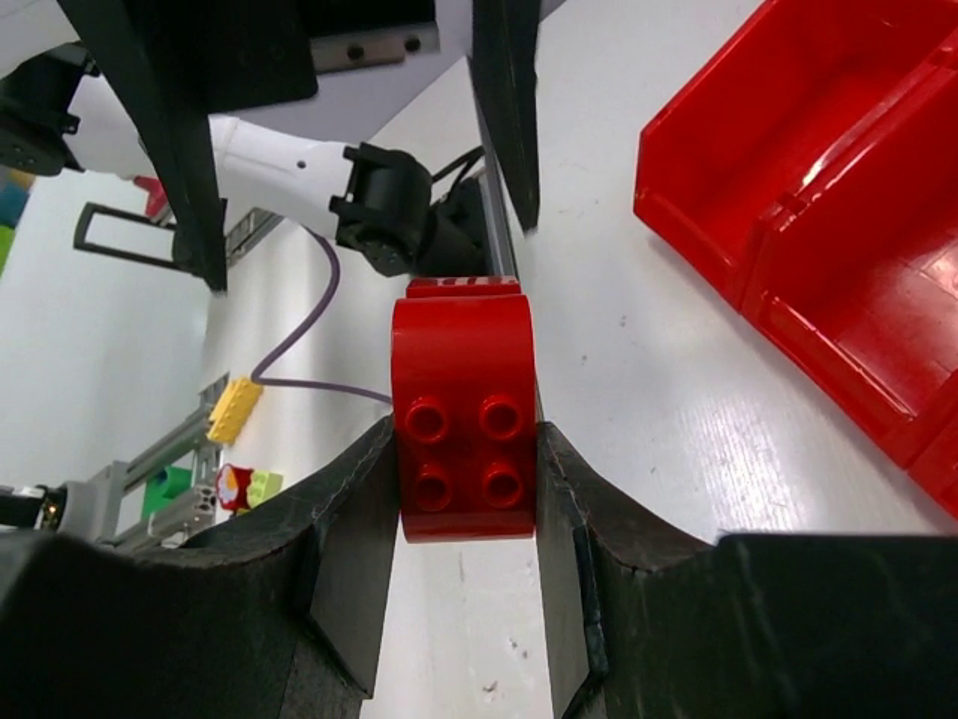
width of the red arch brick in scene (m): 0.032
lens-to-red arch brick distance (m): 0.133
